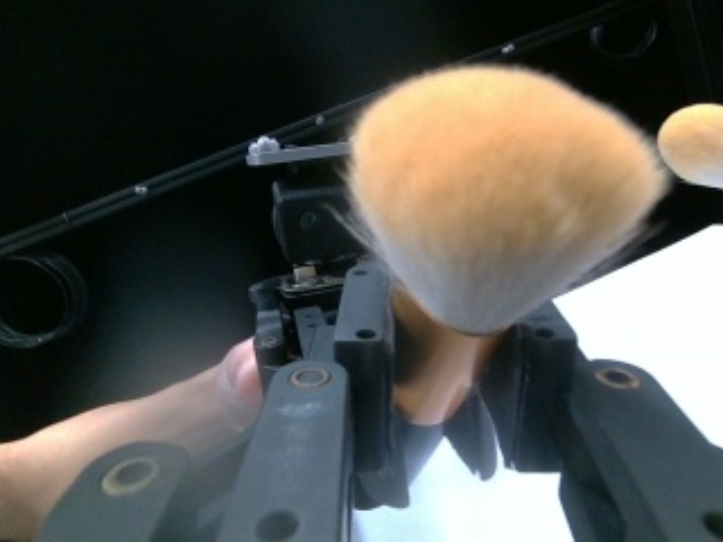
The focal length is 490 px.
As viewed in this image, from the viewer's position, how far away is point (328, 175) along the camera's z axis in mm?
201

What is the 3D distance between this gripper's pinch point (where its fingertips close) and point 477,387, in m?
0.026

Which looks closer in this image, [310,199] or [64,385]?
[310,199]

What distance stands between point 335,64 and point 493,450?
1233mm

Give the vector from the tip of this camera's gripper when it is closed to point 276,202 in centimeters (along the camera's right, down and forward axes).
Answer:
(-4.9, -3.4, 8.8)

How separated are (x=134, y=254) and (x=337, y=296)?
1222mm

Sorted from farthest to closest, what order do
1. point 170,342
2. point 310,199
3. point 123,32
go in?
point 170,342 > point 123,32 > point 310,199

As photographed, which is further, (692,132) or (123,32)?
(123,32)

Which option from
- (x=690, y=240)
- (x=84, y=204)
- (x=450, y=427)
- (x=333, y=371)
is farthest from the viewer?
(x=84, y=204)

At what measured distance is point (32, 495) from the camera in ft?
1.167

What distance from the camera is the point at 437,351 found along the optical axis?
0.087 m

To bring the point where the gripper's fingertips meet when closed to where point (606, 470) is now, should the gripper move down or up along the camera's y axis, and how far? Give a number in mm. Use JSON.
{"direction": "down", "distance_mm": 18}

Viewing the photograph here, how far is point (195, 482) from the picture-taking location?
62 mm

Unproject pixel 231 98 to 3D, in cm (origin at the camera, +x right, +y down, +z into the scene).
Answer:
(-31.1, -41.8, 120.2)

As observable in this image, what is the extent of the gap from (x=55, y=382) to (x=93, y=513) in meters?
1.537

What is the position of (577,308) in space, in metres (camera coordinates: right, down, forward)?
(0.221, 0.038, 0.489)

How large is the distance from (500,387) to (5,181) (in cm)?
145.5

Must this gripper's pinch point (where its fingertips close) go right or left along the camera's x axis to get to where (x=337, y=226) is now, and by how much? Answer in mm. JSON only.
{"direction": "left", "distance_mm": 25}

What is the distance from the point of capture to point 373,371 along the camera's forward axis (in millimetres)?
79

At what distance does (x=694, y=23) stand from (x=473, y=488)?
4.371 ft

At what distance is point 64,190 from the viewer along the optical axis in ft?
4.054

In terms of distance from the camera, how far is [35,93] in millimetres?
1176

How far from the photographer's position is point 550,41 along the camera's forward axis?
1.207 metres

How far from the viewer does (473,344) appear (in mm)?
84

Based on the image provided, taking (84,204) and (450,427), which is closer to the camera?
(450,427)

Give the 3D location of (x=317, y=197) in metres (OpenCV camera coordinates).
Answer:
(-0.017, -0.029, 0.198)

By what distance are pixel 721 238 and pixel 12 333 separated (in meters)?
1.526
